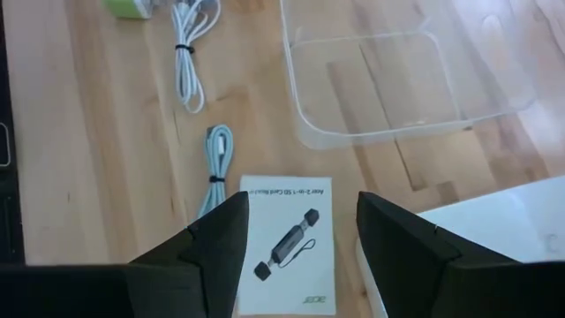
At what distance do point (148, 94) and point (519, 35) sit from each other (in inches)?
16.65

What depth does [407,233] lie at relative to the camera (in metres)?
0.073

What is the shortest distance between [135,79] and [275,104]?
147mm

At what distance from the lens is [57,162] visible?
0.272m

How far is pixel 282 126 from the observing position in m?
0.292

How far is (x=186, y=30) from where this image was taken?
296 millimetres

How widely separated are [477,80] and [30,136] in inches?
18.38

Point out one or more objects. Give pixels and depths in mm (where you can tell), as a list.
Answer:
- white printed card (287,252): 252 mm
- pale-blue cable (216,163)
- white cable (187,53)

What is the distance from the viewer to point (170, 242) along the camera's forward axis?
6.7 centimetres

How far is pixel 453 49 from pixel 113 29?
0.376 m

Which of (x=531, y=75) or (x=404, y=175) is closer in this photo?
(x=404, y=175)

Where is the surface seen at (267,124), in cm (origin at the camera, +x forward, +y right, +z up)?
(29.1, -1.3, 3.6)

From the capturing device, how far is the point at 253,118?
11.49 inches

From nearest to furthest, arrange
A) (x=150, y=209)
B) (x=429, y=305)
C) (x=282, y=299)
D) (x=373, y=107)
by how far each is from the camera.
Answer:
(x=429, y=305), (x=282, y=299), (x=150, y=209), (x=373, y=107)

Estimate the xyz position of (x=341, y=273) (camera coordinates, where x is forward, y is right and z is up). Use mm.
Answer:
(264, 56, -105)

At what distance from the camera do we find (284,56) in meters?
0.309

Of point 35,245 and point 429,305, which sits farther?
point 35,245

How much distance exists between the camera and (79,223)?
261 mm
